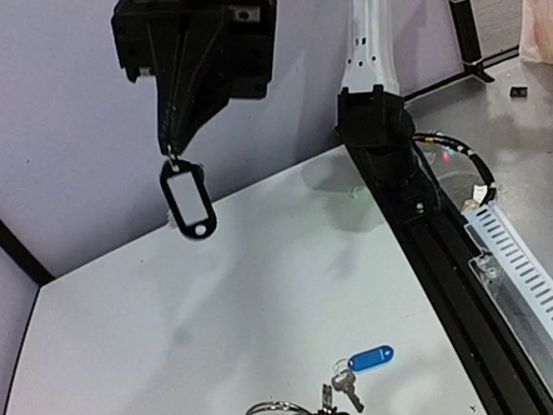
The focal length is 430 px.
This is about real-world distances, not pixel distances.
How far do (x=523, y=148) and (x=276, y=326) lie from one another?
416mm

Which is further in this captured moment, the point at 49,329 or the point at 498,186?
the point at 49,329

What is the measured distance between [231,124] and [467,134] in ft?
1.312

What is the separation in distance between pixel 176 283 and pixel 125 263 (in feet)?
0.543

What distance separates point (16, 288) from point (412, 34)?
930 mm

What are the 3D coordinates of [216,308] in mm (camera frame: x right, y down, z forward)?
(-82, 136, 571)

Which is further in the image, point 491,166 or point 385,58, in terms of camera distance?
point 491,166

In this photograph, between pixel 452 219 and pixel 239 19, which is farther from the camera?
pixel 452 219

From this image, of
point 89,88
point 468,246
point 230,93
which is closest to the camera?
point 230,93

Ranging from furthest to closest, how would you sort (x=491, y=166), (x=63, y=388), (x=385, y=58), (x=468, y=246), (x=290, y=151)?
(x=290, y=151)
(x=63, y=388)
(x=491, y=166)
(x=385, y=58)
(x=468, y=246)

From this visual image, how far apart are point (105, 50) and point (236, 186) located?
0.349 metres

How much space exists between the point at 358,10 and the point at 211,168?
1.348 ft

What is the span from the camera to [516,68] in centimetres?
68.0

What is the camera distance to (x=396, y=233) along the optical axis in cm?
52.8

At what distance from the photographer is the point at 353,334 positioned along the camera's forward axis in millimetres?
449

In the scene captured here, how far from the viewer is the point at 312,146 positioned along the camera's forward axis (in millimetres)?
787

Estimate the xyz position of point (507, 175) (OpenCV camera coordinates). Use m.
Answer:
(0.304, -0.042, 0.509)

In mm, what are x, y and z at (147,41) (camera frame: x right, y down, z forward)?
(-79, -99, 240)

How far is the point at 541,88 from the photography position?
0.606m

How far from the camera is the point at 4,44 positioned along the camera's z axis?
59.6 centimetres

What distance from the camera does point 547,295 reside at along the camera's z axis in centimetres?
36.7

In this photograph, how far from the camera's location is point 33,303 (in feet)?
2.701

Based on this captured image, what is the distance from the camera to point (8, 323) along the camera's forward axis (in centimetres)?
72.8
